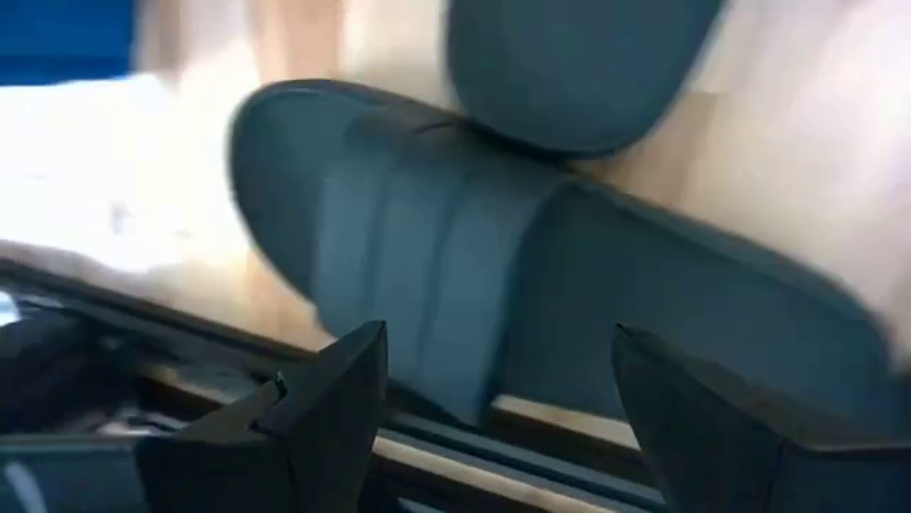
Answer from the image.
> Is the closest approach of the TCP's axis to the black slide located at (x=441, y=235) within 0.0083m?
nope
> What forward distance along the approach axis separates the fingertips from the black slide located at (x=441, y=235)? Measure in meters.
0.043m in the pointing direction.
